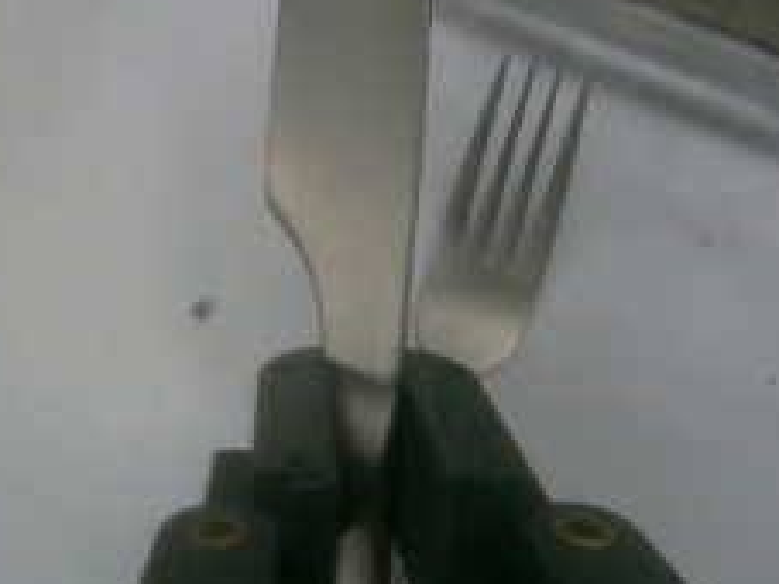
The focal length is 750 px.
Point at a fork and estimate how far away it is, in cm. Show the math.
Position in the image: (489, 252)
Opposite edges: (451, 201), (552, 233)
Apparent size = sqrt((552 - 451)**2 + (233 - 201)**2) = 106 px
Physical size ~ 2.3 cm
Depth = focal length * physical size / apparent size = 750 * 2.3 / 106 = 16.3 cm
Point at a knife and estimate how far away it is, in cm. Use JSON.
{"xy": [348, 91], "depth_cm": 9.3}
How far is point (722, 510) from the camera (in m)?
0.15
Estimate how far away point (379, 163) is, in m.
0.09
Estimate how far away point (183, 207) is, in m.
0.18
